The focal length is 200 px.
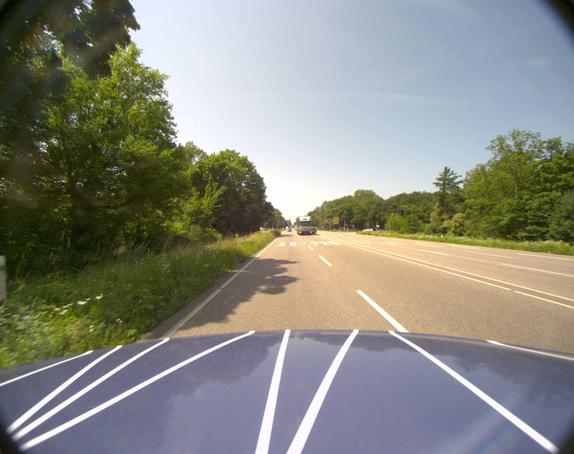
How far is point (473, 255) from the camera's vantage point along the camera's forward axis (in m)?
13.6

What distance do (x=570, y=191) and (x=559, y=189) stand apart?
5.53 feet

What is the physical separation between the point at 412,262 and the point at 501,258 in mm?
7798

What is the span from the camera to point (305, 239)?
2626cm

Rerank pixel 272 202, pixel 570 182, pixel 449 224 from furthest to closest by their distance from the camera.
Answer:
1. pixel 449 224
2. pixel 272 202
3. pixel 570 182

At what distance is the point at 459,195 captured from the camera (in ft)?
210

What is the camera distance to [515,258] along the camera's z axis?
1290 centimetres

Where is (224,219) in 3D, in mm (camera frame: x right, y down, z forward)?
(-10981, -1748, 34753)

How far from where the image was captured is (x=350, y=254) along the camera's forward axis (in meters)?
12.1

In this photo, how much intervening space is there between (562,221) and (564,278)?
2597cm

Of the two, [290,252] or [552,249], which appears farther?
[552,249]

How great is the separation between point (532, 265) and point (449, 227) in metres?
56.6

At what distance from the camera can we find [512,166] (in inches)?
1057

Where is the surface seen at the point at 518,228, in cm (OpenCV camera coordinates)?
(3310, -11, 2893)

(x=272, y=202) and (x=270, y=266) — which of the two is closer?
(x=270, y=266)

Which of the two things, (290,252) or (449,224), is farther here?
(449,224)

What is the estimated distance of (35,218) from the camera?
8.94 meters

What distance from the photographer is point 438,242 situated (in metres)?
27.6

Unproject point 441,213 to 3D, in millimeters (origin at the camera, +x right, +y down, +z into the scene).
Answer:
(49460, -5085, 64915)

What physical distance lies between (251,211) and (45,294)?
97.8ft

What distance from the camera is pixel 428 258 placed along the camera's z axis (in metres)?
10.9

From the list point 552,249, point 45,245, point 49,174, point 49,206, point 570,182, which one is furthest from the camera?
point 570,182

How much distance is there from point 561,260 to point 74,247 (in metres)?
27.5
